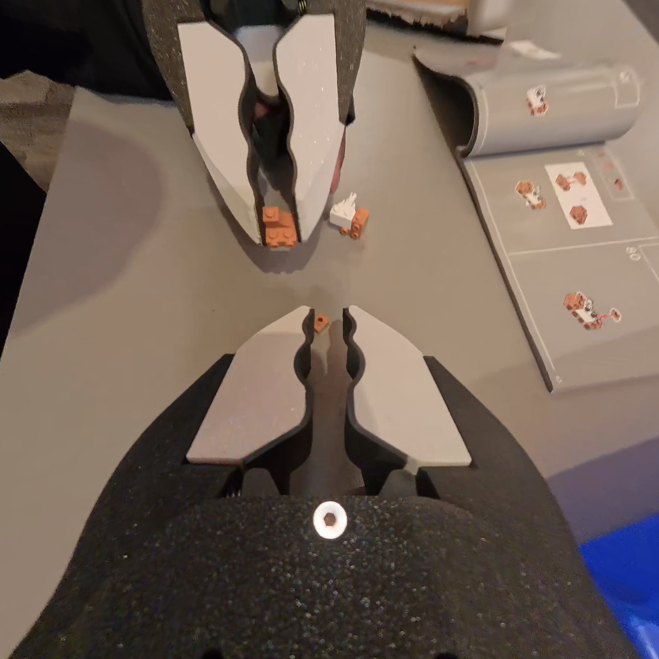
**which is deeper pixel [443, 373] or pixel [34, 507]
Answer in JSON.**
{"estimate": "pixel [34, 507]"}

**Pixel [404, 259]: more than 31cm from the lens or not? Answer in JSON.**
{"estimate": false}

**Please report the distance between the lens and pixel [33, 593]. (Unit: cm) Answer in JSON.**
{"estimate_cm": 12.9}

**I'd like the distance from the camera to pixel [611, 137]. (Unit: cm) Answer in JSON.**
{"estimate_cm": 21.9}

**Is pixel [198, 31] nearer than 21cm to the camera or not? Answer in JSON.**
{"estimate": true}

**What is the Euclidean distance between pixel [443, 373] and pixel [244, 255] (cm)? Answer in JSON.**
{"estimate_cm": 15.6}

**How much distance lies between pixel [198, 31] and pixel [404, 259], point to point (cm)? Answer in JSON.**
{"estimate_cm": 15.5}

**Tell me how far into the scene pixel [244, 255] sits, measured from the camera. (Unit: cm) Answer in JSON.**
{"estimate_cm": 19.3}

